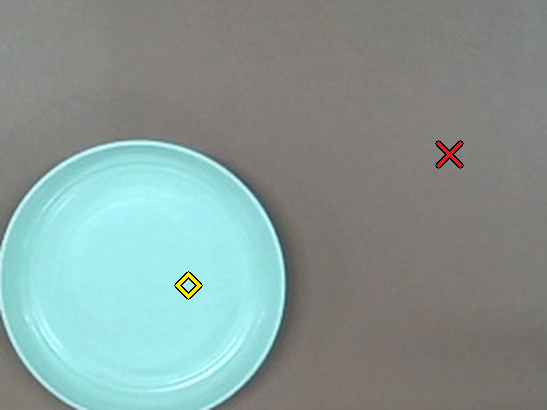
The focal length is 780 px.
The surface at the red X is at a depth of 0.557 meters.
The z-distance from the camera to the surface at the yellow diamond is 0.549 meters.
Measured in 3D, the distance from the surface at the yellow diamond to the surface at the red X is 0.204 meters.
